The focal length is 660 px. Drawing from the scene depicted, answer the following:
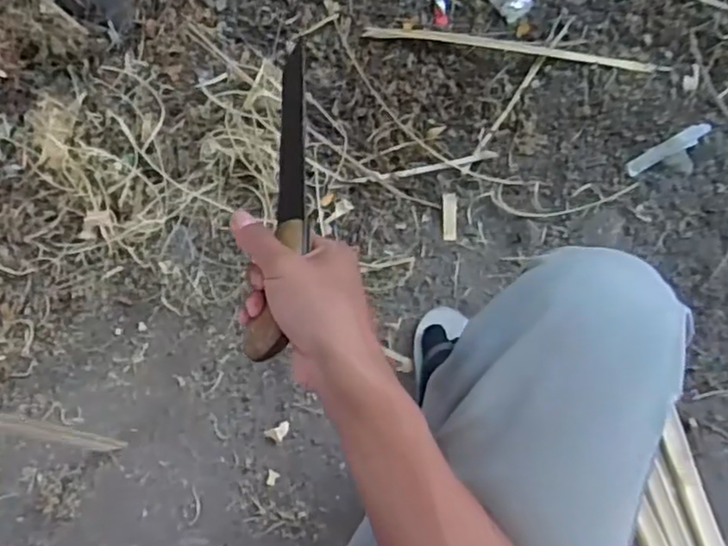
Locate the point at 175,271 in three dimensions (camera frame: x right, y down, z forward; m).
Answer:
(-0.247, -0.002, 0.862)

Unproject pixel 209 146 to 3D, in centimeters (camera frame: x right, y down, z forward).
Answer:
(-20.7, -16.9, 88.1)

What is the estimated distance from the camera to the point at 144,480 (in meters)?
0.800

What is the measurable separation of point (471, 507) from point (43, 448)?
64.6 centimetres

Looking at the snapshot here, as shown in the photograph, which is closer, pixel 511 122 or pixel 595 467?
pixel 595 467

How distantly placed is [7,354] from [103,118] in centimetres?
32.7

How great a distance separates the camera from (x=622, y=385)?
0.387 metres

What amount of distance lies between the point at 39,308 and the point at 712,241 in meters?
0.926

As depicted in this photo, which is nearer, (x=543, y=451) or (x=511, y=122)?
(x=543, y=451)

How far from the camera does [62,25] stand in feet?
2.903

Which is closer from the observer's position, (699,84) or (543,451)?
(543,451)

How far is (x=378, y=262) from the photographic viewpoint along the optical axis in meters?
0.915

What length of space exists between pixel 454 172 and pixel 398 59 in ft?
0.618

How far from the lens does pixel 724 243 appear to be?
3.112 feet

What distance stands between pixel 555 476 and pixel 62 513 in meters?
0.637

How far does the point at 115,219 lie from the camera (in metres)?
0.861

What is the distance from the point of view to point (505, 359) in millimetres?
396

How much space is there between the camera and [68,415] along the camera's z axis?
835 mm

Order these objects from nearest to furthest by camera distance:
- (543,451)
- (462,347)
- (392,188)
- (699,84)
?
(543,451) < (462,347) < (392,188) < (699,84)

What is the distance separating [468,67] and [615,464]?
2.429ft

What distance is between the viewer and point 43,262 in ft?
2.784

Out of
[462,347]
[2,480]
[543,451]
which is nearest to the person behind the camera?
[543,451]

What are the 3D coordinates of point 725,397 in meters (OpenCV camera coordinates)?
(0.460, 0.158, 0.845)
